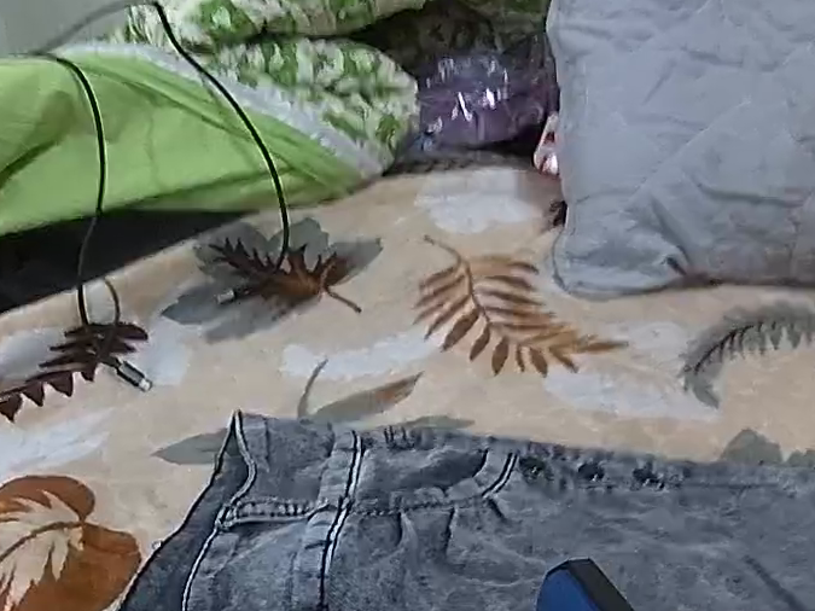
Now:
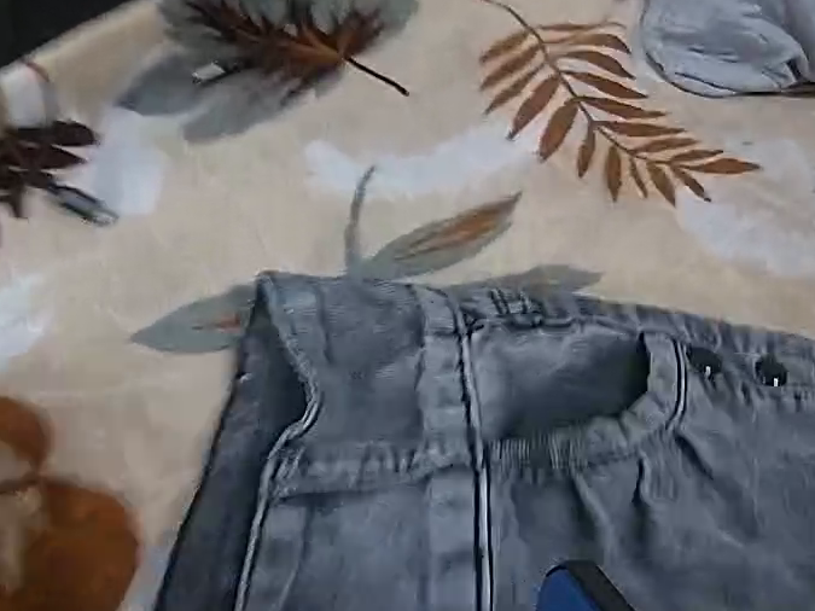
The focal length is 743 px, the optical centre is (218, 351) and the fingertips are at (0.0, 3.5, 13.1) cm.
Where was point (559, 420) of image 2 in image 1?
[401, 488]
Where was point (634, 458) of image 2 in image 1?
[448, 507]
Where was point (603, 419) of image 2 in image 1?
[431, 487]
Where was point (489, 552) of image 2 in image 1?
[333, 545]
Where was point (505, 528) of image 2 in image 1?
[348, 535]
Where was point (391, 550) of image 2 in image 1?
[281, 547]
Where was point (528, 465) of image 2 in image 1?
[374, 509]
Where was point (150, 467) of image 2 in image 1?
[154, 522]
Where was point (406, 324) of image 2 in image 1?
[322, 444]
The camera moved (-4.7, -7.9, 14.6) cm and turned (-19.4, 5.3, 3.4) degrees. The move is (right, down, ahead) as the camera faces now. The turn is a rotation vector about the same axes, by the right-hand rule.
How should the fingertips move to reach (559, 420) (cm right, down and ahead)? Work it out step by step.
Same point in image 1: (401, 488)
Lens distortion: large, but it mostly cancels out here
With the camera's turn undone = (401, 488) rotated by (19.4, -5.3, -3.4) degrees = (329, 225)
Shift in x = 329 - 559 = -230 px
Pixels from centre = 329 - 218 = 111 px
Depth = (focal length * move right - pixels from centre * move ahead) / shift = (743 * (-4.7) - 111 * 14.6) / (-230) = (-3492.1 - 1620.6) / (-230) = -5112.7 / (-230) = 22.2 cm
Right of the camera ~ 11.0 cm
Down from the camera ~ 2.2 cm
Offset = (right, down, depth) - fingertips = (11.0, 2.2, 22.2) - (0.0, 3.5, 13.1) = (11.0, -1.3, 9.1) cm
Is that point where the fingertips would close? no
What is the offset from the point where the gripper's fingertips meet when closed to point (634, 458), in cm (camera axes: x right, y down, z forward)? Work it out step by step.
Same point in image 1: (448, 507)
Lens distortion: too large to triangulate
Depth ~ 19.2 cm
Right of the camera ~ 12.2 cm
Down from the camera ~ 3.1 cm
Offset = (right, down, depth) - fingertips = (12.2, 3.1, 19.2) - (0.0, 3.5, 13.1) = (12.2, -0.4, 6.1) cm
Is that point where the fingertips would close? no
